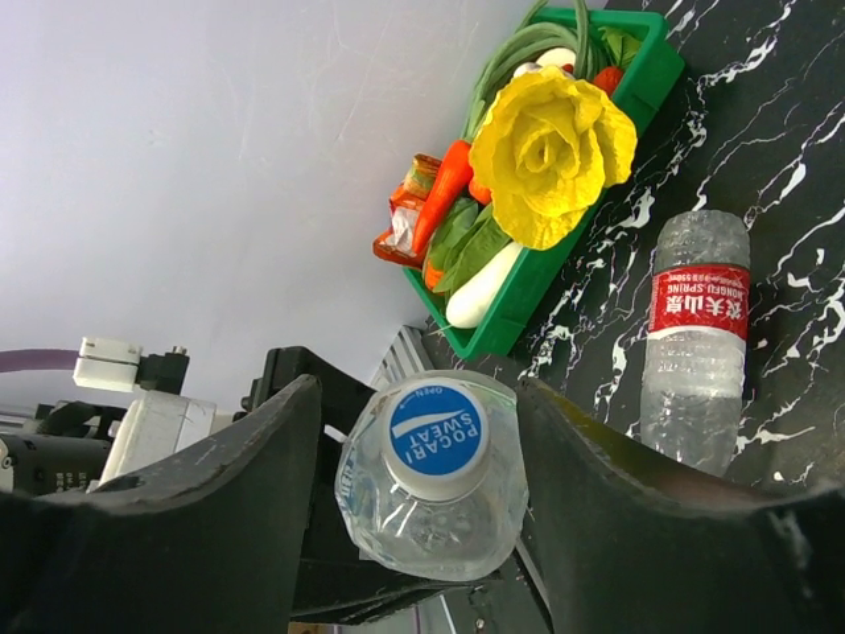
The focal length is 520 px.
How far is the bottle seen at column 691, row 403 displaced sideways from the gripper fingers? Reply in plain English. To be in line with the bottle seen at column 691, row 403, the fingertips should slide 7.0 inches right.
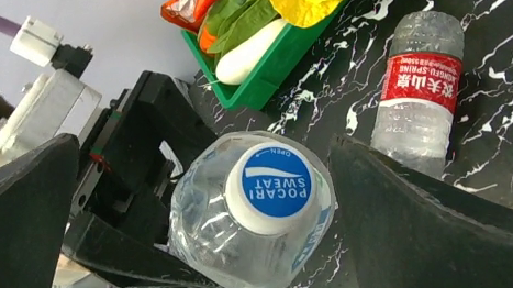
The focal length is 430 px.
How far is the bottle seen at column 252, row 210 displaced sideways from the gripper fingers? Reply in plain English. To be in line with the bottle seen at column 252, row 210, the fingertips should slide 0.6 inches right.
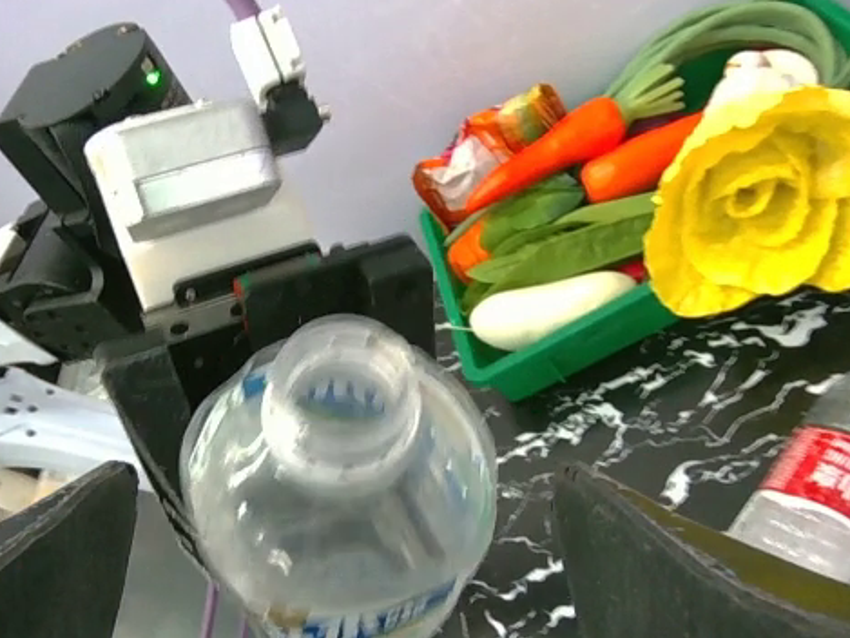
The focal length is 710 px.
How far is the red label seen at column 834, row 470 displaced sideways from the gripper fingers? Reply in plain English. To be in line with the red label seen at column 834, row 470, the fingertips should slide 10.2 inches right.
